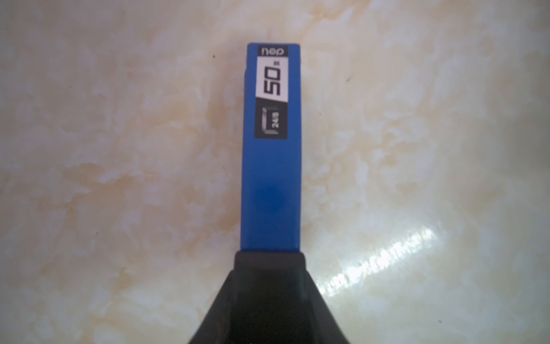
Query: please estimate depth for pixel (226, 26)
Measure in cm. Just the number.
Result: 11.7
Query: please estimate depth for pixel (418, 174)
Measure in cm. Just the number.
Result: 11.5
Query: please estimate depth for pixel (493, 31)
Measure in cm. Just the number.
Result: 10.7
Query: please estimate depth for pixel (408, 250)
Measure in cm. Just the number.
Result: 11.8
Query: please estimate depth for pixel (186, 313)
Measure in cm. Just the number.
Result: 13.1
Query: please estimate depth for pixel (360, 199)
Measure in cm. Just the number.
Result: 11.8
